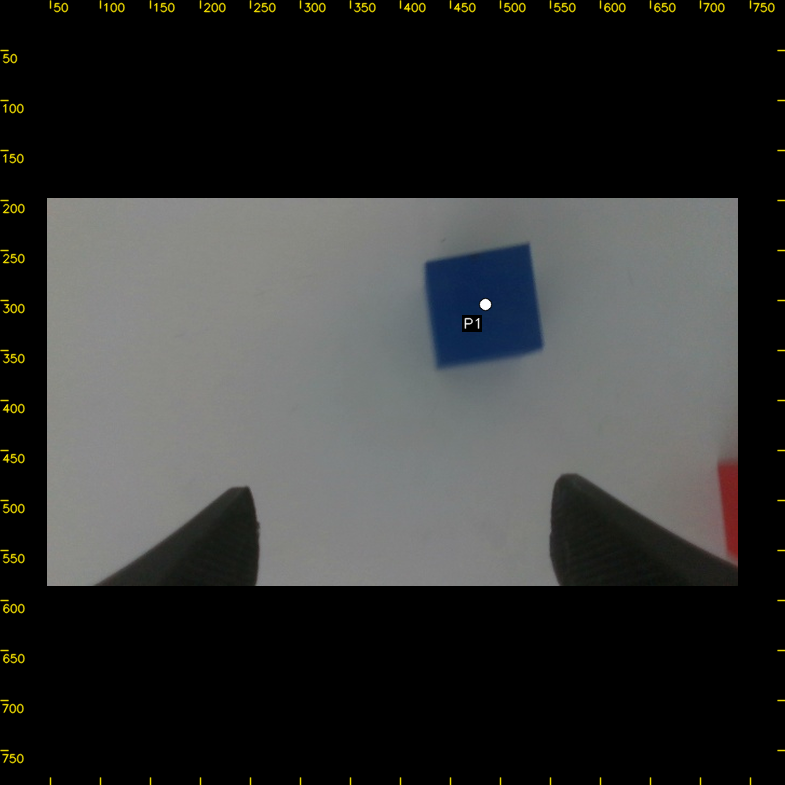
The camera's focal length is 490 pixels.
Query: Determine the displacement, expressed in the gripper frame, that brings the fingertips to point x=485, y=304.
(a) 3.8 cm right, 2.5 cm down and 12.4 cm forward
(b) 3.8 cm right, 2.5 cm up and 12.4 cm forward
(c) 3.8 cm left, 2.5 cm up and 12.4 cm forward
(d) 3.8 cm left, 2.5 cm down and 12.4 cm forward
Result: b
